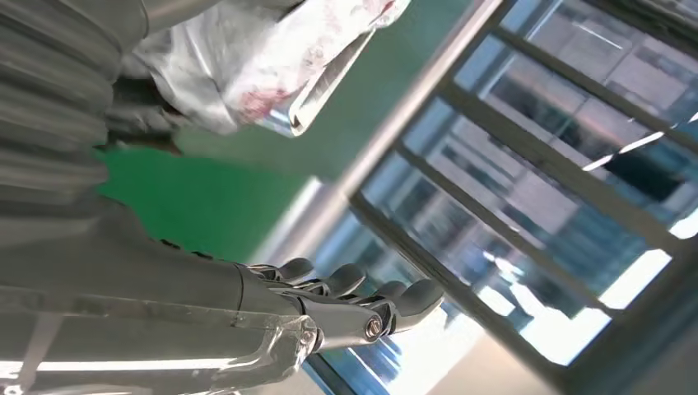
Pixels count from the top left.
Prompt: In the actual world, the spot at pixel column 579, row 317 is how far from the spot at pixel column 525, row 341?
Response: 0.373 metres or so.

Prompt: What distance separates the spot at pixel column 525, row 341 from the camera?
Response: That's 2.351 metres.

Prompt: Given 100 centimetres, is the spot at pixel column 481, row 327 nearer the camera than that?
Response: Nope

